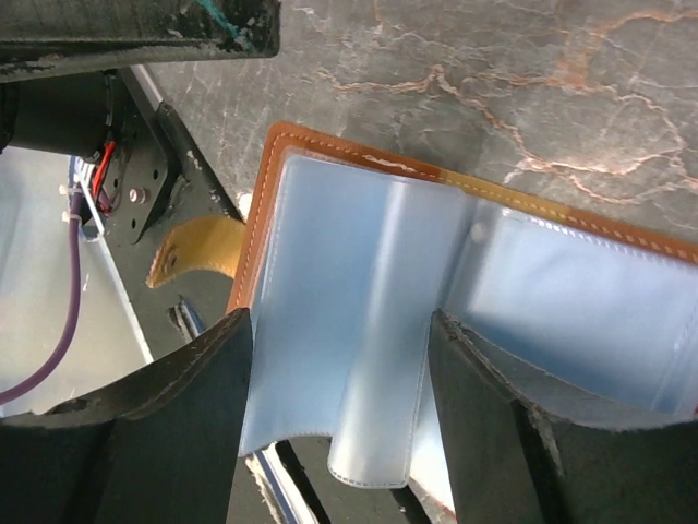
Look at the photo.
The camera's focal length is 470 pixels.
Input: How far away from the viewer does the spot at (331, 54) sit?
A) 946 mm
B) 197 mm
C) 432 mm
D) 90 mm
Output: B)
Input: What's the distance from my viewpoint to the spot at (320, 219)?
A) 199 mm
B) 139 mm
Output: B)
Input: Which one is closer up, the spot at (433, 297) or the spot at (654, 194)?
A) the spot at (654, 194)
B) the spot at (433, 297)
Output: A)
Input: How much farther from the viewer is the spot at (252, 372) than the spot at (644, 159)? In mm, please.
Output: 20 mm
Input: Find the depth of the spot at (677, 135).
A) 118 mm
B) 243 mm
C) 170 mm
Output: A)
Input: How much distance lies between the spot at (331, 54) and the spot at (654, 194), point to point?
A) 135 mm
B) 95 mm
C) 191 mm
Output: A)
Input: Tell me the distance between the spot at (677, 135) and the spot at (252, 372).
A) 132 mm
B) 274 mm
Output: A)
